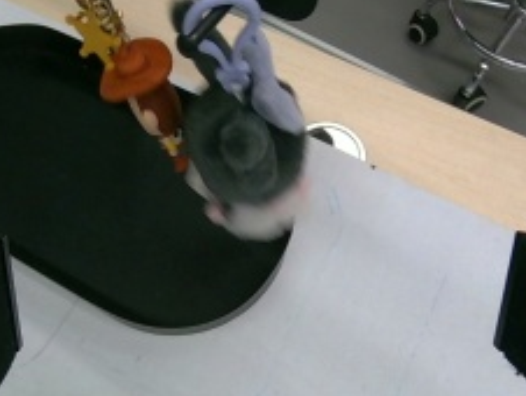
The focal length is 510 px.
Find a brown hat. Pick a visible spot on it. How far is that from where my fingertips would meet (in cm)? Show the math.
Where the fingertips would meet: pixel (242, 261), depth ≈ 11.2 cm
Brown hat: pixel (138, 73), depth ≈ 25.5 cm
Ahead = object depth − fingertip depth = 25.5 − 11.2 = 14.3 cm
Right of the fingertips ≈ -4.1 cm
Down from the fingertips ≈ -8.7 cm
Distance = √(ahead² + right² + down²) = √(14.3² + (-4.1)² + (-8.7)²) = 17.2 cm
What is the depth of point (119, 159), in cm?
36.1
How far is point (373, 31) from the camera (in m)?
1.171
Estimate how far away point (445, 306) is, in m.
0.317
